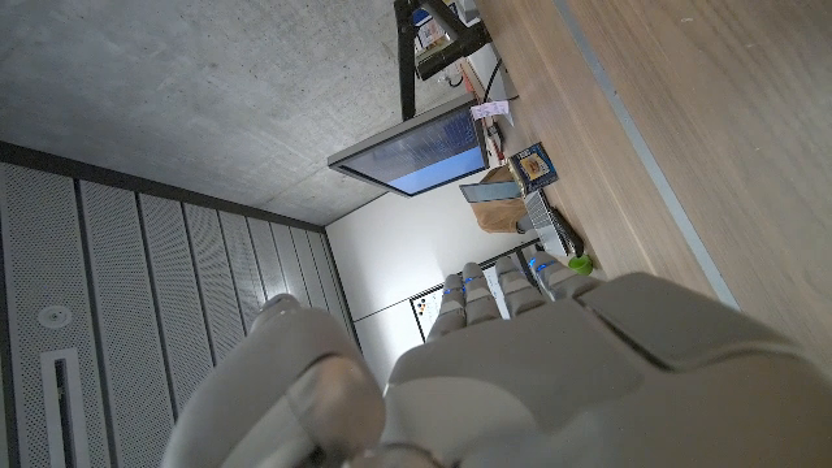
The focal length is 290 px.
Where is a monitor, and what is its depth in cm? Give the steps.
Location: (423, 154)
Edge pixels: (362, 180), (481, 129)
Size in pixels = sqrt((481 - 362)^2 + (180 - 129)^2) = 129 px
Real size ≈ 36.7 cm
Distance from the camera = focal length * real size / size in pixels = 290 * 36.7 / 129 = 82.5 cm
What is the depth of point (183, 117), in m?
1.206
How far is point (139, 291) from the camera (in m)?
1.223
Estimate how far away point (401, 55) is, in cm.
84.3
